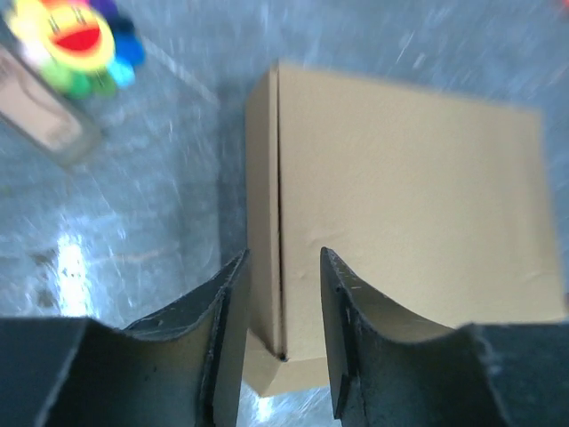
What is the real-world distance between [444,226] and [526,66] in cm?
29.4

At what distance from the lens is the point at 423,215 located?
0.249 meters

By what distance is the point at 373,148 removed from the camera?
0.785ft

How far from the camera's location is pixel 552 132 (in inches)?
16.66

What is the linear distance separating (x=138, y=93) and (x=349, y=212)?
0.551 ft

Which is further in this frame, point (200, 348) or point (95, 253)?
point (95, 253)

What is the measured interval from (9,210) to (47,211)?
20 mm

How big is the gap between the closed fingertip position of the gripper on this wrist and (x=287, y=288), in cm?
6.2

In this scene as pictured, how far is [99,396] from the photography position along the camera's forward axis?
3.6cm

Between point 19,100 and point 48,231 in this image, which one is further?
point 48,231

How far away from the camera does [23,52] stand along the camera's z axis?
203mm

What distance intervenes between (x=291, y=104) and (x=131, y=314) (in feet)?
0.574

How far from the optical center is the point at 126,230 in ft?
0.774

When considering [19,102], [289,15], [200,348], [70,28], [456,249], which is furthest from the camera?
[289,15]

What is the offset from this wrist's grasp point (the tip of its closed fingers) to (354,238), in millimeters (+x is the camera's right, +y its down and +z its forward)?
(43, -3, 76)

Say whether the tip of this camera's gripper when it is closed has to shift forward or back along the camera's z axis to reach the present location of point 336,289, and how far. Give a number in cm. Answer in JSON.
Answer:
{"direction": "back", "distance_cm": 5.1}

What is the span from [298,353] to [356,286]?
0.121 metres

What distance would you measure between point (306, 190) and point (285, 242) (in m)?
0.035

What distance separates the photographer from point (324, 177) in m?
0.222

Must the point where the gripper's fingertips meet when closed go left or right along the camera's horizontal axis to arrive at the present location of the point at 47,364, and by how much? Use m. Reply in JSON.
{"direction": "left", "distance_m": 0.021}

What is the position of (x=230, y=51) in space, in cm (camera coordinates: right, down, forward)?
(-4.6, -12.7, 27.0)

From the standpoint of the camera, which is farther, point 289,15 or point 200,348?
point 289,15

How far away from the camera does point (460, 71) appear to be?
366 mm

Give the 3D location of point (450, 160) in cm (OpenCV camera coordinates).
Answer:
(12.3, -4.1, 26.5)

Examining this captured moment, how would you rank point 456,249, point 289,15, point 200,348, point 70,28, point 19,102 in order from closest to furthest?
point 200,348
point 19,102
point 70,28
point 456,249
point 289,15

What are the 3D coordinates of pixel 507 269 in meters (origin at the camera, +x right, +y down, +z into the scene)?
(0.172, 0.044, 0.273)

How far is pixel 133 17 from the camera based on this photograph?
0.244m
